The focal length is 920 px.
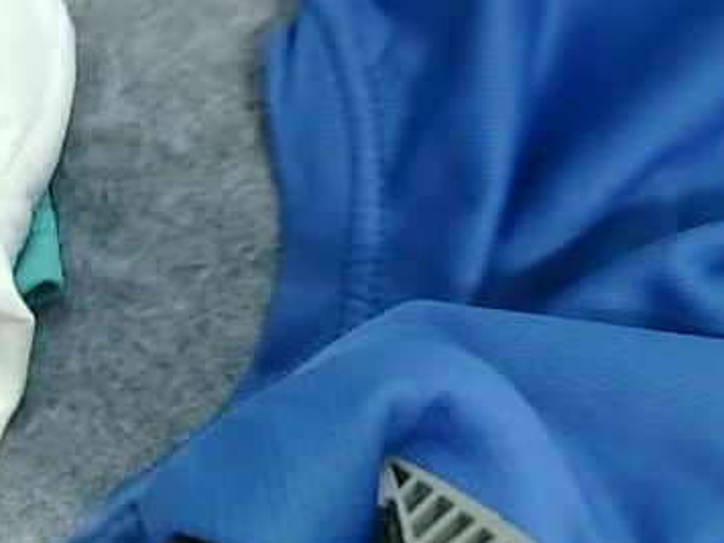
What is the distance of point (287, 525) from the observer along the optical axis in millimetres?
109

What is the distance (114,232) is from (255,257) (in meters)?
0.030

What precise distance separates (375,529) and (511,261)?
0.277 ft

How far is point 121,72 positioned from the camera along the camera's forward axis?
0.201 meters

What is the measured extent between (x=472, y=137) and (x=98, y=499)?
0.363ft

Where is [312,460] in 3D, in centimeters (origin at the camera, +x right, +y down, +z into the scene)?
(-0.6, 2.4, 11.6)

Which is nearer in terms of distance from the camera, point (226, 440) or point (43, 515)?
point (226, 440)

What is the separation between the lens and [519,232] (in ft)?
0.627

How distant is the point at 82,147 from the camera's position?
200mm

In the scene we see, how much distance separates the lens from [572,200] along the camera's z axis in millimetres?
189

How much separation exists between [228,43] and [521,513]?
11.8cm

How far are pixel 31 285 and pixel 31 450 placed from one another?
0.036 m

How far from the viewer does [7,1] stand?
19.2cm

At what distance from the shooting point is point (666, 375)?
6.80 inches

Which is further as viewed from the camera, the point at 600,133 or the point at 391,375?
the point at 600,133

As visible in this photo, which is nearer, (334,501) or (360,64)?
(334,501)

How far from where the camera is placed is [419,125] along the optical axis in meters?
0.199

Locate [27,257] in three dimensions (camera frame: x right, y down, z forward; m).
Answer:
(-0.068, -0.003, 0.190)

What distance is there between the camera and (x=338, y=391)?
0.125 meters

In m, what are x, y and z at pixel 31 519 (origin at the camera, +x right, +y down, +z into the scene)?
(-0.071, 0.053, 0.195)

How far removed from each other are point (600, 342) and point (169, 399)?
0.299 feet
